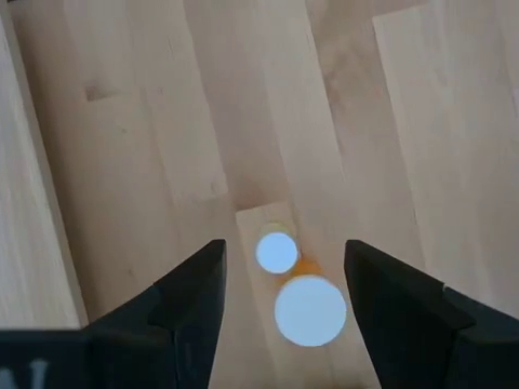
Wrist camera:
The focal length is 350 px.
A gripper closing on the smaller cap @ x=277, y=247 needs an opening of about 2.7 cm.
The larger white cap @ x=310, y=303 sits 22.0 cm from the camera.
Edge to edge, the larger white cap @ x=310, y=303 spans 4.4 cm.
